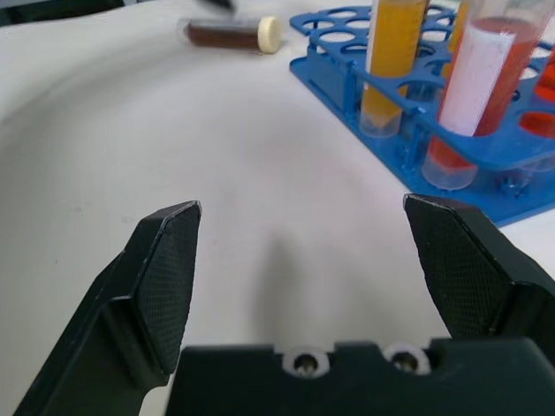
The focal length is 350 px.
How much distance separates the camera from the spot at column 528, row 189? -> about 7.3 inches
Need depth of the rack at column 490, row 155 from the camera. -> about 5.8 inches
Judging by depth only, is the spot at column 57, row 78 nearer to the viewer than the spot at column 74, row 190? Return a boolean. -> false
